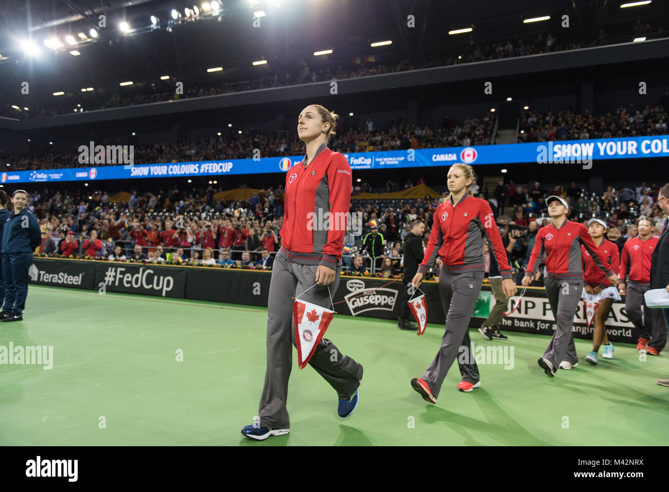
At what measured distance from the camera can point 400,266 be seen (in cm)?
1132

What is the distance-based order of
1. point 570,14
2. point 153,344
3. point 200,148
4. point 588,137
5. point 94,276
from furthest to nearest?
point 200,148
point 570,14
point 588,137
point 94,276
point 153,344

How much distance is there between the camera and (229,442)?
2.85 m

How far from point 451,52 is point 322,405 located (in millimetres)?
27638

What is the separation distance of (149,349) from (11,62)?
40736 millimetres

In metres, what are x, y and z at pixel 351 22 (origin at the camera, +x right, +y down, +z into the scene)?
(1.08, -14.39, 27.45)

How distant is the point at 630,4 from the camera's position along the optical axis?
864 inches

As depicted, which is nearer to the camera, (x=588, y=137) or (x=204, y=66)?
(x=588, y=137)

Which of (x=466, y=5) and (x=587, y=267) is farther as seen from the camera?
(x=466, y=5)

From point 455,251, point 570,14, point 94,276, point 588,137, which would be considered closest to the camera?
point 455,251

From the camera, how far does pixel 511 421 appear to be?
338 cm

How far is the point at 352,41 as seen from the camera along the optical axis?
28734 mm

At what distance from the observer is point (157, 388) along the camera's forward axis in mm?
3998

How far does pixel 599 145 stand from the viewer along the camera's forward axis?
17484 millimetres

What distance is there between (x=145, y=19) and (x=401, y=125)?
58.9 ft

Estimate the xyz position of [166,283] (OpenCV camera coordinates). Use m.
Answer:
(-4.56, 1.02, 11.57)

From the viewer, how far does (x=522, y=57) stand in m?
20.8

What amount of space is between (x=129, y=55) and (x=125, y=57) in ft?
2.69

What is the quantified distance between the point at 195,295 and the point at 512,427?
9.46 metres

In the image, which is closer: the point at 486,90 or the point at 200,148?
the point at 486,90

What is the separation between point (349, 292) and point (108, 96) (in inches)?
1455

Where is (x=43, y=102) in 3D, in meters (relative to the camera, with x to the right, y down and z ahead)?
(-26.83, -13.24, 39.28)

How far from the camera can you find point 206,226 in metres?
14.4
